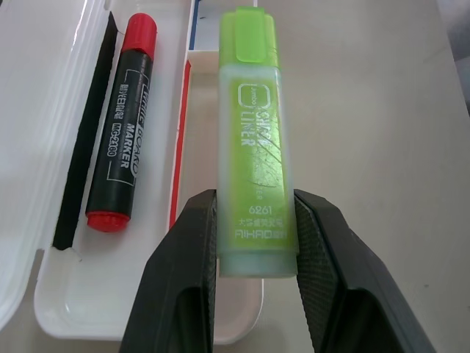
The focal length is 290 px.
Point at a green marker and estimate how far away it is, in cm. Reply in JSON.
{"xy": [257, 232], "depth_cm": 8.4}
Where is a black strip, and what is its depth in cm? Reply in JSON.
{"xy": [67, 220], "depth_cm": 12.5}
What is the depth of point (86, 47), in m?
0.148
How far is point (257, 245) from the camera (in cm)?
8.3
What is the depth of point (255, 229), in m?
0.084
